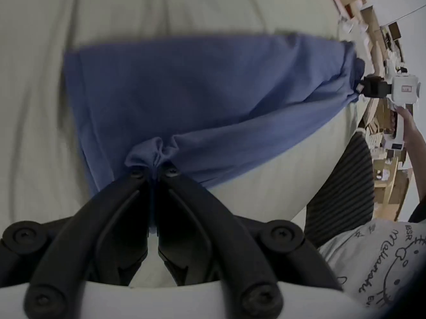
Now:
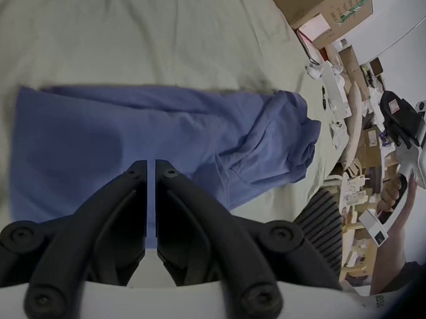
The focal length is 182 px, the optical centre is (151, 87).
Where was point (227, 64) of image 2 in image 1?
[295, 13]
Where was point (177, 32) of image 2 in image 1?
out of view
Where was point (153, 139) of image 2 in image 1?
[274, 72]
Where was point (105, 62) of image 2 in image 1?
[225, 4]
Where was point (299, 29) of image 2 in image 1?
out of view
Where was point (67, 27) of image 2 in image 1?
out of view
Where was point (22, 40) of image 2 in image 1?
out of view
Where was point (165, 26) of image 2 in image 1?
out of view
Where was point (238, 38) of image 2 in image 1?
out of view
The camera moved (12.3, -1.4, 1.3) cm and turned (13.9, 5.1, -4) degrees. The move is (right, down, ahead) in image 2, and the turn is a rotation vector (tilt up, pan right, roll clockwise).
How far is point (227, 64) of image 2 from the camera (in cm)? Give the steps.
Match in image 1: (295, 13)
Lens distortion: too large to triangulate
Estimated depth ~ 28.1 cm
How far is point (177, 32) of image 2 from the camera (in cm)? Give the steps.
Match in image 1: out of view, so can't triangulate
Estimated depth ~ 26.3 cm
